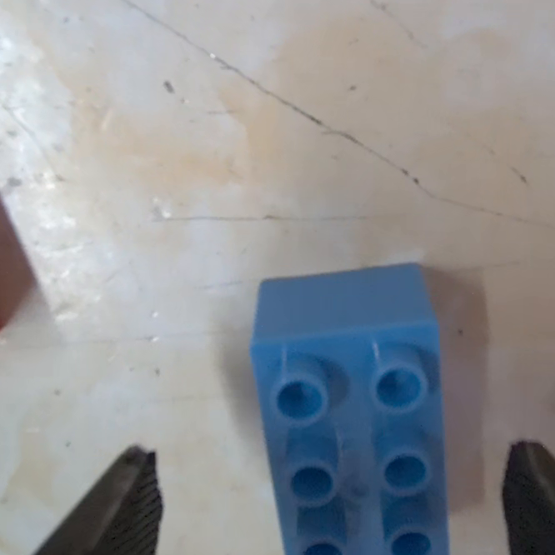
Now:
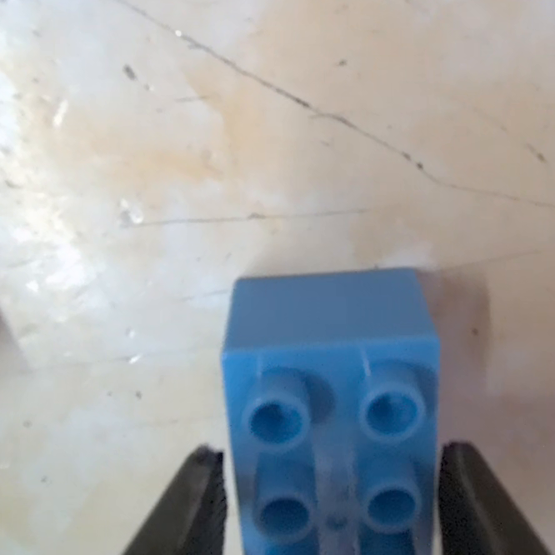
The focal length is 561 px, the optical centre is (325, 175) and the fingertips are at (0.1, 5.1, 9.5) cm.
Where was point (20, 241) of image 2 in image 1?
[64, 228]
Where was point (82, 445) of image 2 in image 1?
[104, 414]
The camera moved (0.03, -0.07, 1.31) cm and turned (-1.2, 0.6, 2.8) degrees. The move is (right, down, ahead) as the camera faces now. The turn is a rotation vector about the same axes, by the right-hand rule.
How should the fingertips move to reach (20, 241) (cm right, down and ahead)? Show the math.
In image 1: (64, 228)
Lens distortion: small
Corrected for the turn = (64, 228) rotated by (1.2, -0.6, -2.8) degrees = (60, 229)
Disparity in x = 60 - 20 = 40 px
Pixels from centre = 60 - 325 = -265 px
Depth = (focal length * move right - pixels from centre * move ahead) / disparity = (561 * 0.03 - (-265) * 1.31) / 40 = (16.83 - (-347.15)) / 40 = 363.98 / 40 = 9.1 cm
Right of the camera = (x - centre x) * depth / focal length = (20 - 325) * 9.1 / 561 = -4.9 cm
Down from the camera = (y - centre y) * depth / focal length = (241 - 175) * 9.1 / 561 = 1.1 cm
From the fingertips = (right, down, depth) - fingertips = (-4.9, 1.1, 9.1) - (0.1, 5.1, 9.5) = (-5.0, -4.0, -0.4) cm
Would closing now pinch that exact spot? no
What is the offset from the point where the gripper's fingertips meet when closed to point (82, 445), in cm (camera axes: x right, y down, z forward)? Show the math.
In image 1: (104, 414)
Lens distortion: small
Corrected for the turn = (104, 414) rotated by (1.2, -0.6, -2.8) degrees = (111, 412)
Disparity in y = 412 - 445 = -33 px
Pixels from centre = 412 - 175 = 237 px
Depth = (focal length * move down - pixels from centre * move ahead) / disparity = (561 * (-0.07) - 237 * 1.31) / (-33) = (-39.27 - 310.47) / (-33) = -349.74 / (-33) = 10.6 cm
Right of the camera: about -4.6 cm
Down from the camera: about 4.8 cm
From the fingertips = (right, down, depth) - fingertips = (-4.6, 4.8, 10.6) - (0.1, 5.1, 9.5) = (-4.7, -0.3, 1.1) cm
Would closing now pinch that exact spot? maybe
